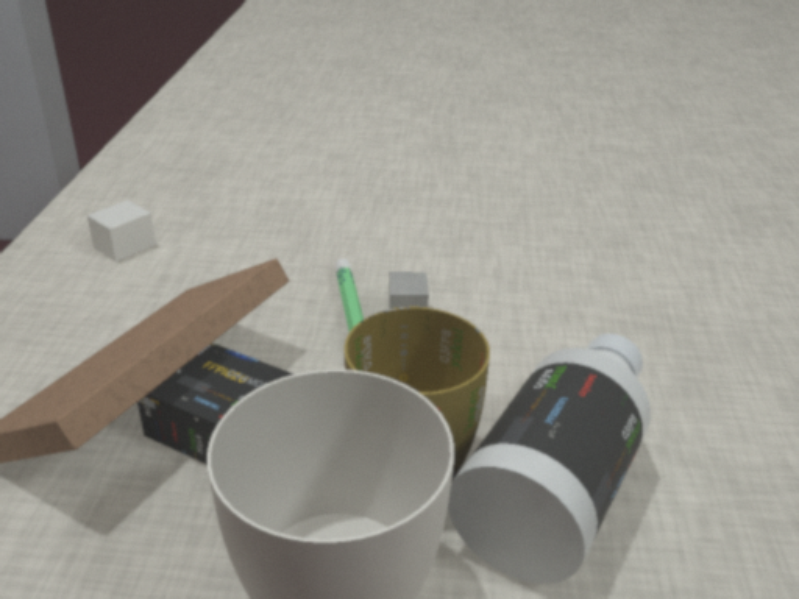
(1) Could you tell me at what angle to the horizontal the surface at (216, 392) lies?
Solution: 0 deg
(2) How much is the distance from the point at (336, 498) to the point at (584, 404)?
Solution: 11.9 cm
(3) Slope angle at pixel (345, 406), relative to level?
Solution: 87 deg
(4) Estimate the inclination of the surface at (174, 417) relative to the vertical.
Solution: 0 deg
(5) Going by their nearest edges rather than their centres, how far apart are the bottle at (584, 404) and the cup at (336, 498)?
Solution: 0.8 cm
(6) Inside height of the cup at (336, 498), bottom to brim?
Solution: 7.4 cm
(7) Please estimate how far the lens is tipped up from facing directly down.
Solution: 57 deg
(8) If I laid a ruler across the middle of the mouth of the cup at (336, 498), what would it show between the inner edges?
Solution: 8.9 cm
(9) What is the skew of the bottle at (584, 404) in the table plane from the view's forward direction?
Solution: 29 deg
